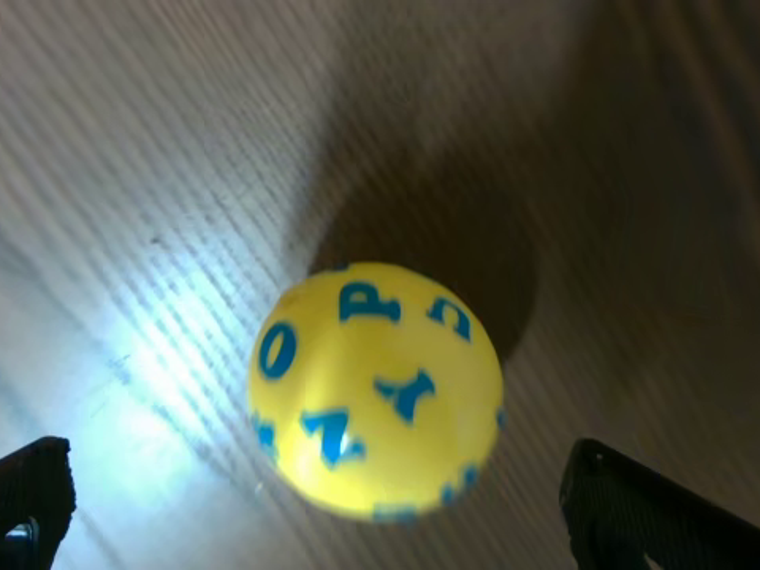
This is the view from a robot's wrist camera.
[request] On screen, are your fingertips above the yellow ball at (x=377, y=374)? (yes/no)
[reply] No
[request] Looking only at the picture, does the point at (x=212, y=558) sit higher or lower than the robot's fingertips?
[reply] Lower
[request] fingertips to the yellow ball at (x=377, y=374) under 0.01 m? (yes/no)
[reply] No
